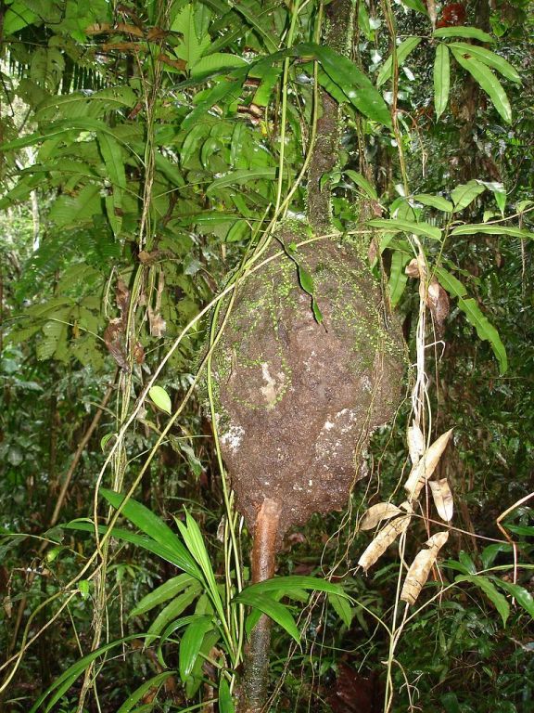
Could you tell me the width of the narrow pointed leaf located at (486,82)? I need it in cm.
3.1
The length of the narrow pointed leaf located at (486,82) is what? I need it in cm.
16.1
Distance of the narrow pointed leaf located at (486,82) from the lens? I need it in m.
1.465
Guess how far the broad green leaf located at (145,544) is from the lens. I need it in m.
1.438
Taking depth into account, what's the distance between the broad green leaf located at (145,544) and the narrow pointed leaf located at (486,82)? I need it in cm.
97.4
